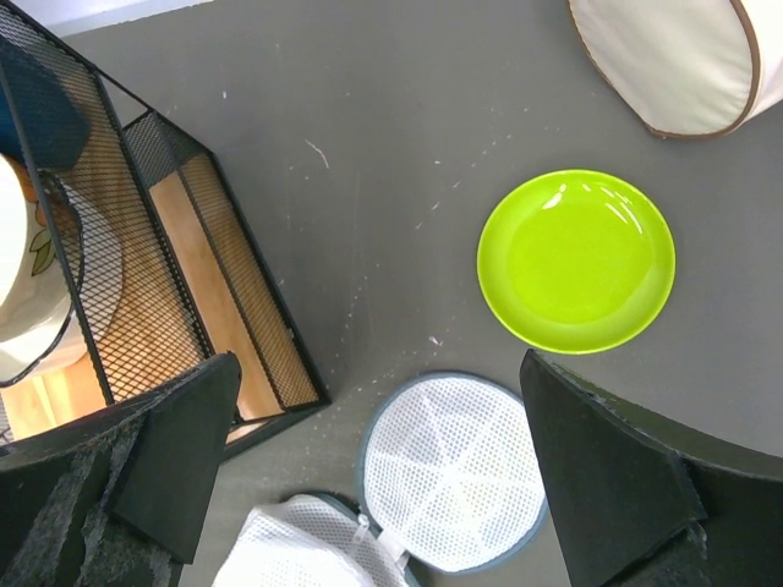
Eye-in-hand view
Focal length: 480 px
> What's the approach-axis offset to the laundry bag at (x=694, y=64) from the fingertips, in centimetres?
roughly 23.6 cm
> Where is the laundry bag at (x=694, y=64) left-right relative to the gripper fingers, and how far, in centimetres?
right 20.3 cm
